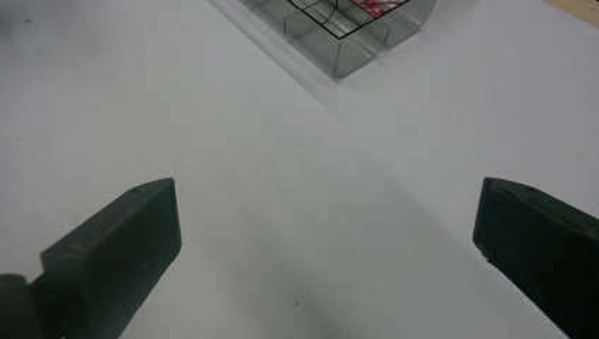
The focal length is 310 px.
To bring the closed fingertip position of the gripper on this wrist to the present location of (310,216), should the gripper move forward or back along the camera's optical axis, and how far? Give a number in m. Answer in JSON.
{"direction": "forward", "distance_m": 0.080}

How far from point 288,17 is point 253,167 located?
13.1 centimetres

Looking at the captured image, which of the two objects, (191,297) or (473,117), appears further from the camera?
(473,117)

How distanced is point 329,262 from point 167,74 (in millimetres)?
194

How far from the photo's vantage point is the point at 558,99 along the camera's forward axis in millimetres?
248

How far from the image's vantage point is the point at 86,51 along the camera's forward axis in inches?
10.20

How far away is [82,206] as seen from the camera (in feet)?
0.625

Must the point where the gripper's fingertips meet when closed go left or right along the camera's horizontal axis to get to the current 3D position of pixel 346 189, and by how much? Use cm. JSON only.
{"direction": "right", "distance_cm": 2.3}

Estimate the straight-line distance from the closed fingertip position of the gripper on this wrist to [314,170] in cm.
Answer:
9.6

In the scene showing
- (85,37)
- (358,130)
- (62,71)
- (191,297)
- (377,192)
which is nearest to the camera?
(191,297)

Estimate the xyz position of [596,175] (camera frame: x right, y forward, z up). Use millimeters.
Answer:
(209, 214, -5)

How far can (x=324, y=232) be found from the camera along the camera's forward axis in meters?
0.188

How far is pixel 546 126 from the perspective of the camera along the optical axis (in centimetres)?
23.4

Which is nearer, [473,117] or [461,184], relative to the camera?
[461,184]

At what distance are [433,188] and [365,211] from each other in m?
0.050

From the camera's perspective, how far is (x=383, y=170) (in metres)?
0.210

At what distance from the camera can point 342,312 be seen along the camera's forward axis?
0.166 metres

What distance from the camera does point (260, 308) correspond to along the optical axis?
165 millimetres

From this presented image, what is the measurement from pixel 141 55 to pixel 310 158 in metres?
0.173

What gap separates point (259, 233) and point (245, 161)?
2.05 inches

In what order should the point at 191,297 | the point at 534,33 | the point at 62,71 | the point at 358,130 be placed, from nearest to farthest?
1. the point at 191,297
2. the point at 358,130
3. the point at 62,71
4. the point at 534,33

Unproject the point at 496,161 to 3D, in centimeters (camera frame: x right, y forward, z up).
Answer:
(14.0, 21.7, 0.5)

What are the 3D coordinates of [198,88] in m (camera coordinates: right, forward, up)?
(-0.079, 0.242, 0.064)

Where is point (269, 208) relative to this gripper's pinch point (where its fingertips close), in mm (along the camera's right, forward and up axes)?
(-28, 82, -18)

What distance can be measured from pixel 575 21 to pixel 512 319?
0.995 feet

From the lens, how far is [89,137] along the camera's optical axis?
216 millimetres

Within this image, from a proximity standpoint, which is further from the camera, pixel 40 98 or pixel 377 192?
pixel 40 98
